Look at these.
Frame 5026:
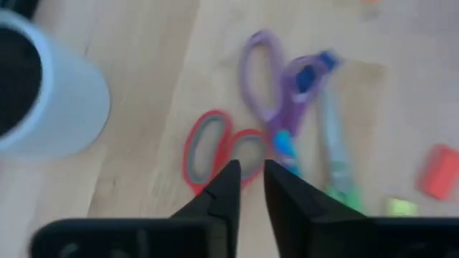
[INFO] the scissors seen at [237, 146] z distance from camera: 20.9 centimetres
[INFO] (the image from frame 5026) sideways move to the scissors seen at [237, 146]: 0.5 centimetres to the left
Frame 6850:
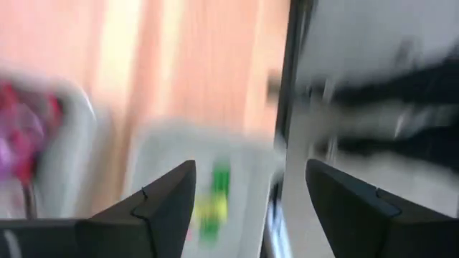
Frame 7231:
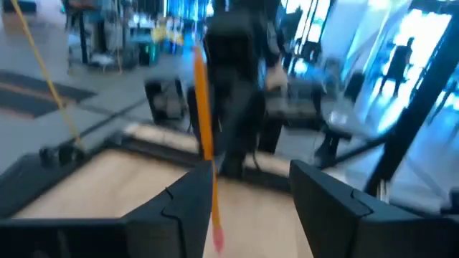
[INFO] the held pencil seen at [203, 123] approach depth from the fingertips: 6.7 centimetres
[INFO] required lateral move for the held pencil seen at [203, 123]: Left
